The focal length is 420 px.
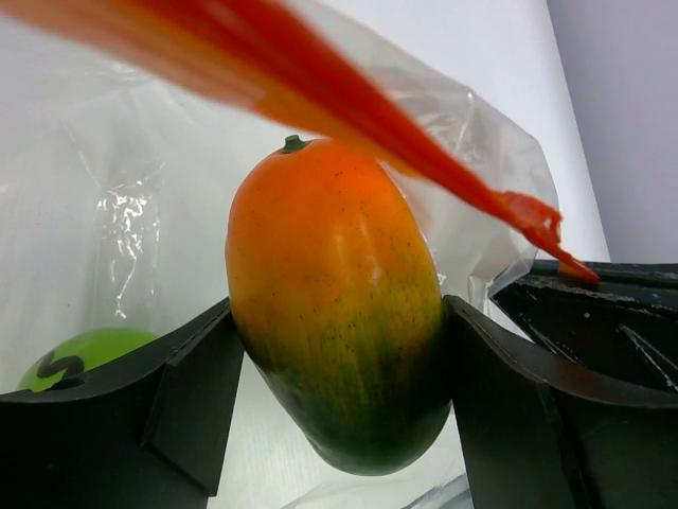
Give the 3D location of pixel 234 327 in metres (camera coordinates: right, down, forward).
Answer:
(-0.034, 0.023, 0.130)

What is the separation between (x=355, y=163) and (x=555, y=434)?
0.078 metres

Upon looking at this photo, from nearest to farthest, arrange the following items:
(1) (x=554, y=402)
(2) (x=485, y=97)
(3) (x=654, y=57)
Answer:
(1) (x=554, y=402) < (2) (x=485, y=97) < (3) (x=654, y=57)

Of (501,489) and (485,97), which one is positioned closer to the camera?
(501,489)

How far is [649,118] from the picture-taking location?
0.571 metres

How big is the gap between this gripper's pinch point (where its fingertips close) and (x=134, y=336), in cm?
17.5

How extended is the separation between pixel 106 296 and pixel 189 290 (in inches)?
2.00

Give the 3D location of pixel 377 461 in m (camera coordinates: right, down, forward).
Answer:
(0.010, 0.062, 0.124)

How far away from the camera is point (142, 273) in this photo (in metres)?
0.275

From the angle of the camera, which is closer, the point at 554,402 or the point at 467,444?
the point at 554,402

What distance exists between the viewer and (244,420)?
0.291m

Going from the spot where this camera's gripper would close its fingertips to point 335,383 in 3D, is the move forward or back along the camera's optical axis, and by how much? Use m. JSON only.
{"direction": "back", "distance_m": 0.039}

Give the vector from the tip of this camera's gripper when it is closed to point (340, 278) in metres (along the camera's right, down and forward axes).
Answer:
(-0.002, -0.013, -0.047)

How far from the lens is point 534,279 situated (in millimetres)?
135

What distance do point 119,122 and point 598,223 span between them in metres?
0.607

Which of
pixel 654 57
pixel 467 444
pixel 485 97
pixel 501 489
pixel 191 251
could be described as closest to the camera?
pixel 501 489

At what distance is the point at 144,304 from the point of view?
27.3cm

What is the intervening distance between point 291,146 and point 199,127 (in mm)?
227

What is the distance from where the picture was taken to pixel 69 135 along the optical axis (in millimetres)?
268

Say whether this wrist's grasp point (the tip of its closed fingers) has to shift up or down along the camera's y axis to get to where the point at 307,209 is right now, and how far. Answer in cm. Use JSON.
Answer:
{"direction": "up", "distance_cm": 3.1}

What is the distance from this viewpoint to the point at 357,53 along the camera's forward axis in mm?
411

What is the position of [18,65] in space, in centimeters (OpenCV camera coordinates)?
(-20.7, -12.1, 26.0)

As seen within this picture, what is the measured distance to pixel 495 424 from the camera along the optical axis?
0.100m

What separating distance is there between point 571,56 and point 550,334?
2.221 feet

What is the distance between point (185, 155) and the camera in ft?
1.000

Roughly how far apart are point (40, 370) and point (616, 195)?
71.1 centimetres
